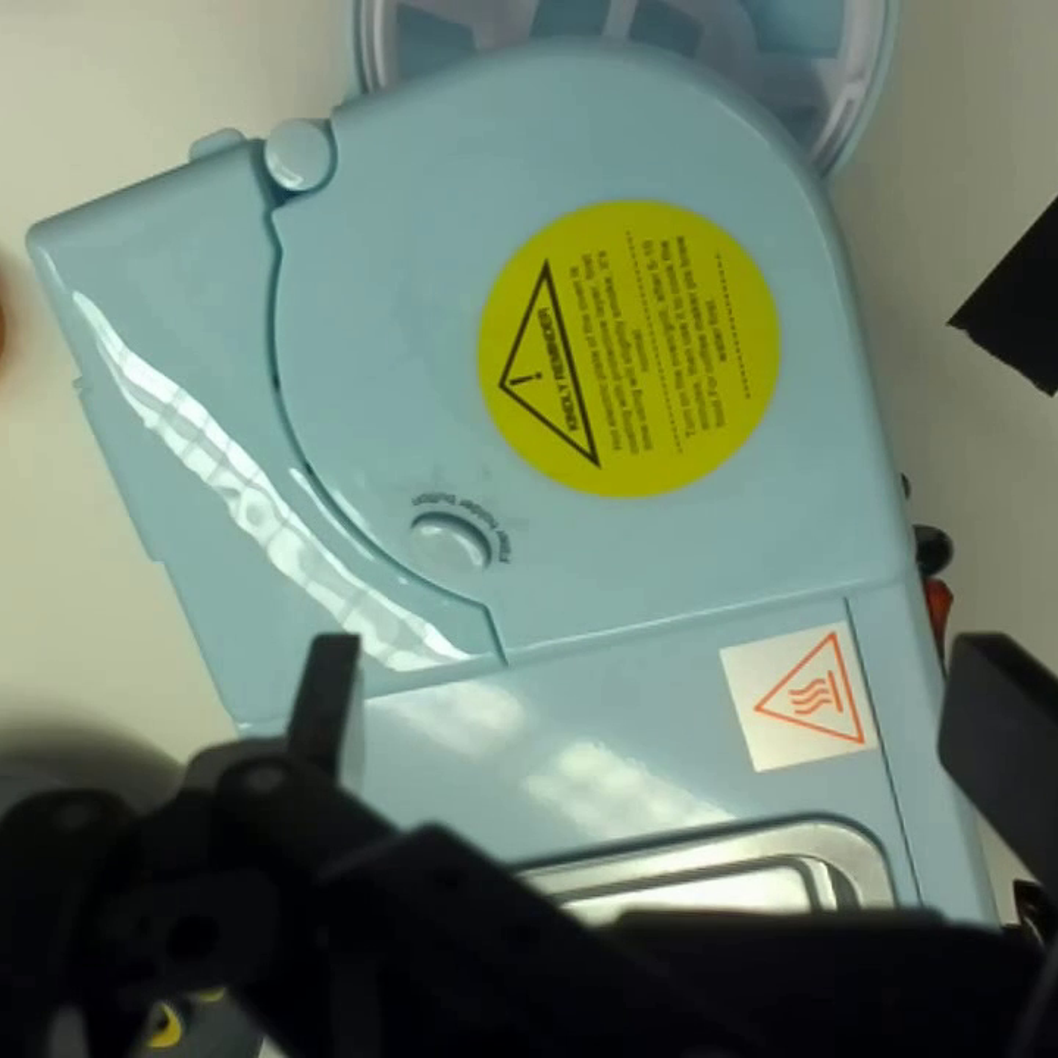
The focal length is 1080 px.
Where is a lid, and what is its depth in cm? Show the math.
Pixel: (437, 366)
Endpoints: (110, 458), (846, 280)
Apparent size = sqrt((846 - 110)**2 + (458 - 280)**2) = 757 px
Physical size ~ 17.5 cm
Depth = focal length * physical size / apparent size = 1080 * 17.5 / 757 = 25.0 cm
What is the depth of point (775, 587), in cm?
25.2
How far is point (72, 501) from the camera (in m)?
0.524
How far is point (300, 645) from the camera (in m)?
0.277
